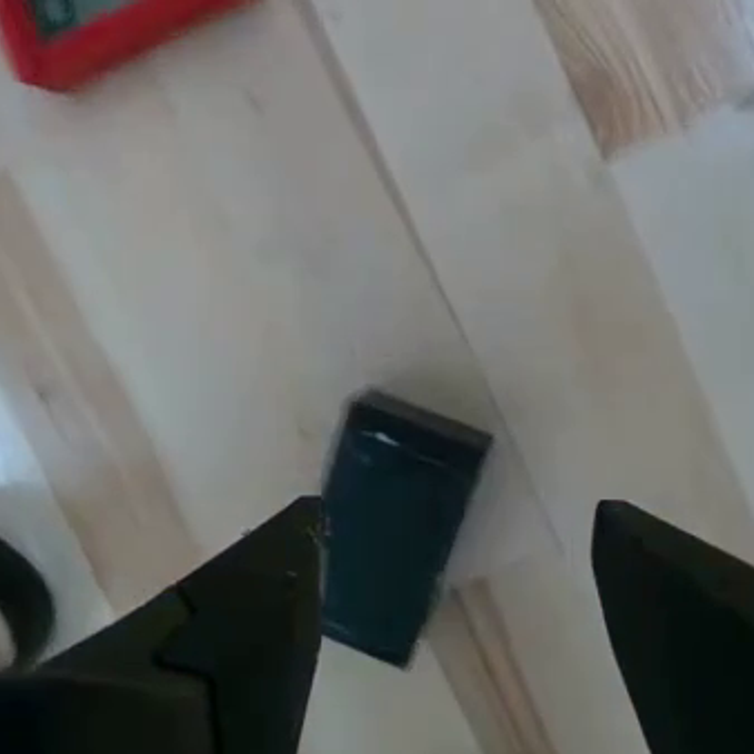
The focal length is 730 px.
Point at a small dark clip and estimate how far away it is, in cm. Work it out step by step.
Location: (398, 529)
Edge pixels: (343, 643), (424, 409)
Apparent span = √((424 − 343)² + (643 − 409)²) = 248 px
Real span ≈ 6.2 cm
Depth = focal length × real span / apparent span = 730 × 6.2 / 248 = 18.2 cm
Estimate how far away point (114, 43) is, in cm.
17.1
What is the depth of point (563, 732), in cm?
18.9
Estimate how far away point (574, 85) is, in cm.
15.6
